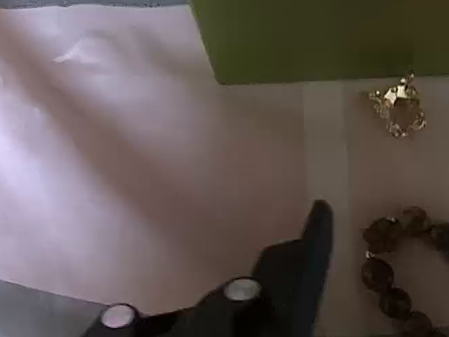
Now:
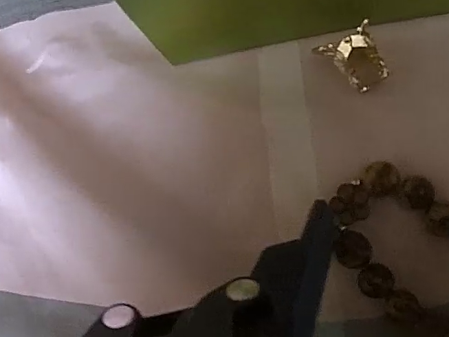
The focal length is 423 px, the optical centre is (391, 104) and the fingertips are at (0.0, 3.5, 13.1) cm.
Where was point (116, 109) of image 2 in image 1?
[155, 118]
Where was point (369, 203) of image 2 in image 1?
[400, 240]
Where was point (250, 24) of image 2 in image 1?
[304, 61]
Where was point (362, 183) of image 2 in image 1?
[398, 222]
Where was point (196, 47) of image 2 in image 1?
[249, 73]
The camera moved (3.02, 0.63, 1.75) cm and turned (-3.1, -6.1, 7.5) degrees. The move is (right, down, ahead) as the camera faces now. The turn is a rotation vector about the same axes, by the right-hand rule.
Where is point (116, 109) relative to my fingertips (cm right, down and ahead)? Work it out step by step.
Same point in image 1: (155, 118)
Lens distortion: too large to triangulate
Depth by eye ~ 13.4 cm
Right of the camera ~ -10.3 cm
Down from the camera ~ 0.2 cm
From the fingertips = (right, down, depth) - fingertips = (-10.3, 0.2, 13.4) - (0.0, 3.5, 13.1) = (-10.3, -3.3, 0.3) cm
Between the fingers? no
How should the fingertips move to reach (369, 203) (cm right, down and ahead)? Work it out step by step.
Same point in image 1: (400, 240)
Lens distortion: small
Corrected for the turn = (400, 240) rotated by (3.1, 6.1, -7.5) degrees = (461, 211)
Parallax in x = 461 - 369 = 92 px
Pixels from centre = 461 - 391 = 70 px
Depth = (focal length * move right - pixels from centre * move ahead) / parallax = (423 * 3.02 - 70 * 1.75) / 92 = (1277.46 - 122.5) / 92 = 1154.96 / 92 = 12.6 cm
Right of the camera = (x - centre x) * depth / focal length = (369 - 391) * 12.6 / 423 = -0.7 cm
Down from the camera = (y - centre y) * depth / focal length = (203 - 104) * 12.6 / 423 = 2.9 cm
From the fingertips = (right, down, depth) - fingertips = (-0.7, 2.9, 12.6) - (0.0, 3.5, 13.1) = (-0.7, -0.6, -0.5) cm
Between the fingers? yes
